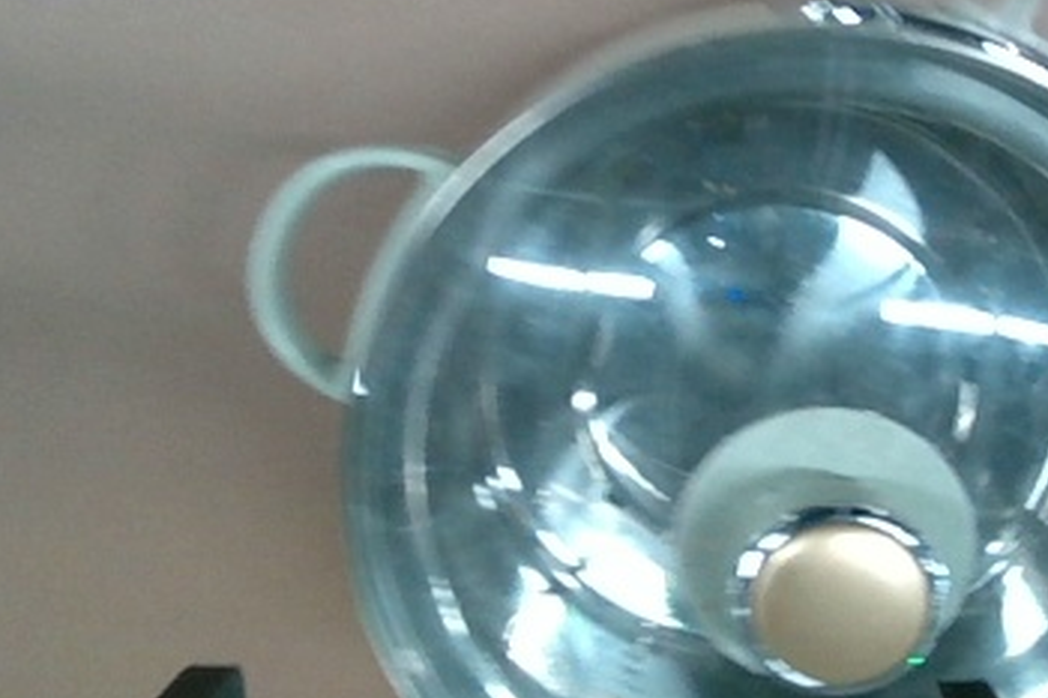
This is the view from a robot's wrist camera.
**Question:** How wide should I open the fingers to get around the lid knob located at (x=848, y=594), in mm? Digits only.
**Answer:** 39

